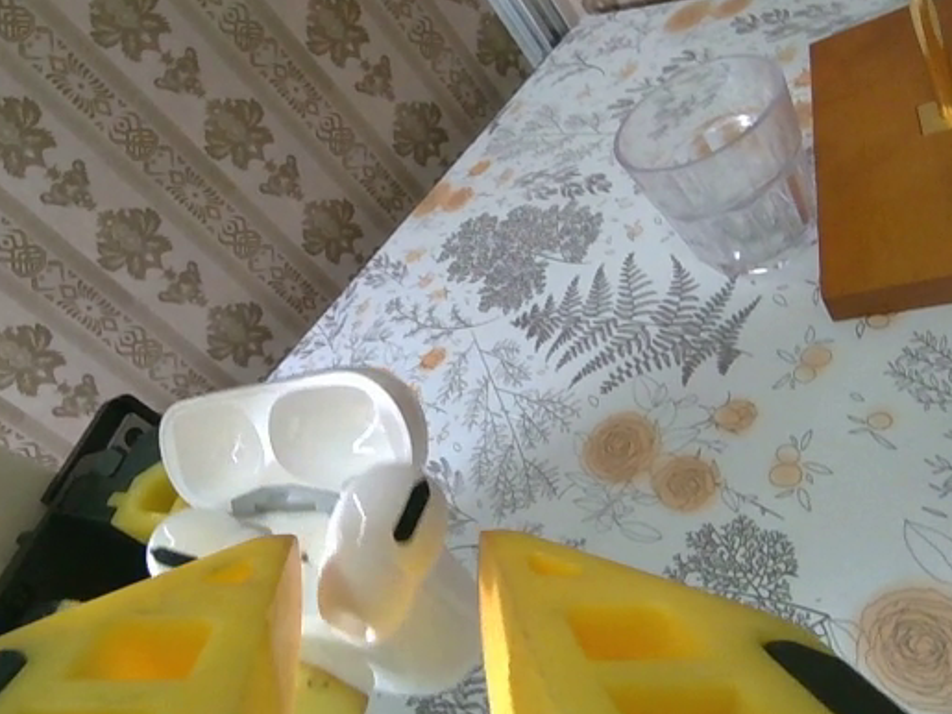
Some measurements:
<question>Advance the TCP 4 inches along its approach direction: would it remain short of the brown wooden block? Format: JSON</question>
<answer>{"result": true}</answer>
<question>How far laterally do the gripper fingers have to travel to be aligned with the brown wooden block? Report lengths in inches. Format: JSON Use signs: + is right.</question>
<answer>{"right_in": 10}</answer>
